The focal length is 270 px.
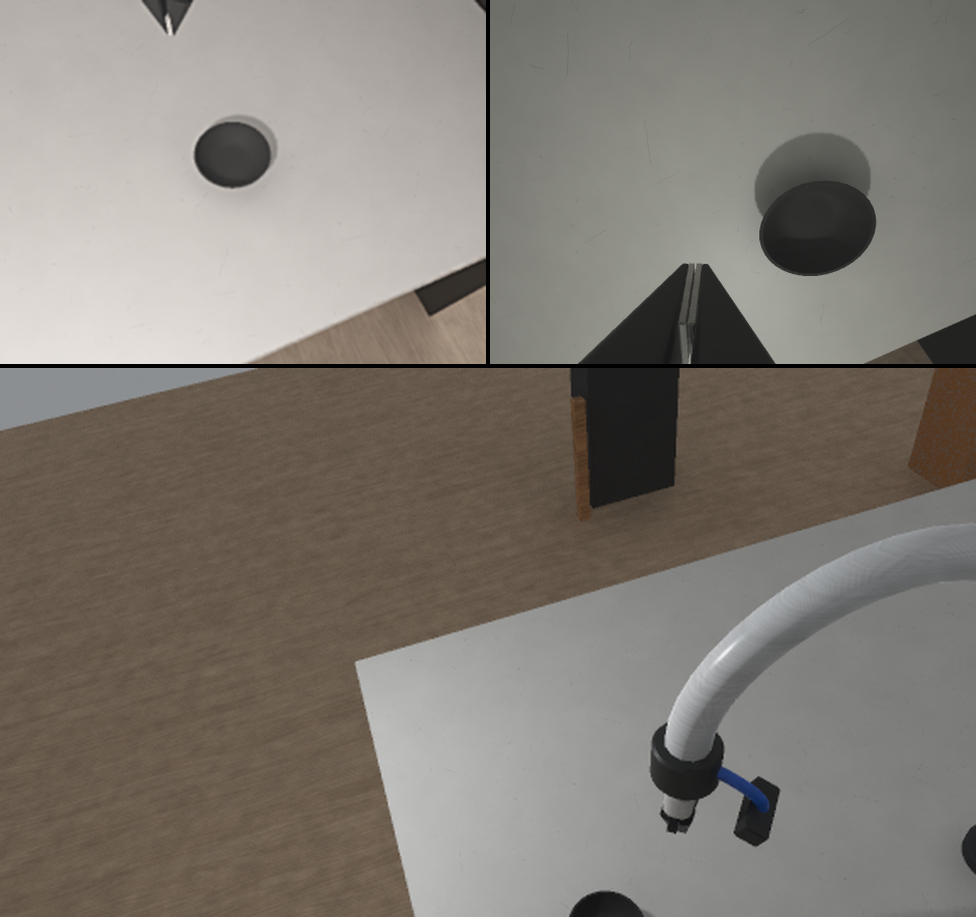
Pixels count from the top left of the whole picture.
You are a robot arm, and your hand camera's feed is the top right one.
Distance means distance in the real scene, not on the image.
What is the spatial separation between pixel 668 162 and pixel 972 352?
1.437 m

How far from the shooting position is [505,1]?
177mm

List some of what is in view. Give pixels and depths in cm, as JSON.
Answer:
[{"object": "bowl", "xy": [817, 227], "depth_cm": 26.2}]

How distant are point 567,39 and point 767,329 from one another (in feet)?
1.140

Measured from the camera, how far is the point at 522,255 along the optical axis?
26.6 cm

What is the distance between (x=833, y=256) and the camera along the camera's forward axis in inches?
10.25

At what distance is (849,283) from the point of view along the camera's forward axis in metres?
0.299

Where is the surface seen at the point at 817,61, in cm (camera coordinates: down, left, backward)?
(-8.9, -6.0, -20.5)

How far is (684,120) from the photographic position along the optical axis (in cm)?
21.8

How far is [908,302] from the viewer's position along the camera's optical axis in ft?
1.028

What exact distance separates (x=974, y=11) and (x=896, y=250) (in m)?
0.201

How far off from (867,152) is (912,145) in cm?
3.6

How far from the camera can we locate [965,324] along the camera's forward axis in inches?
46.04

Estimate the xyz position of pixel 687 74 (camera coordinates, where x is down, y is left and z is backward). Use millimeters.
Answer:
(-82, 36, -204)

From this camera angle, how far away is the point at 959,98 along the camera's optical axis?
0.731 feet
